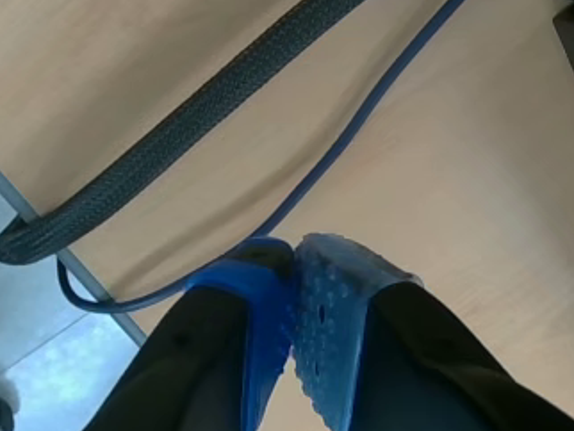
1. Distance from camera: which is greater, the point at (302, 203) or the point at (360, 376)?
It's the point at (302, 203).
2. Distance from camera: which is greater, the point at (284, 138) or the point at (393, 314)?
It's the point at (284, 138).
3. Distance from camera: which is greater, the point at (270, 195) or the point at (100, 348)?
It's the point at (100, 348).
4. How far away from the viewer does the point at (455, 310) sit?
Approximately 35.7 cm.
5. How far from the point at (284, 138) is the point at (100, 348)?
Just about 92.5 cm.
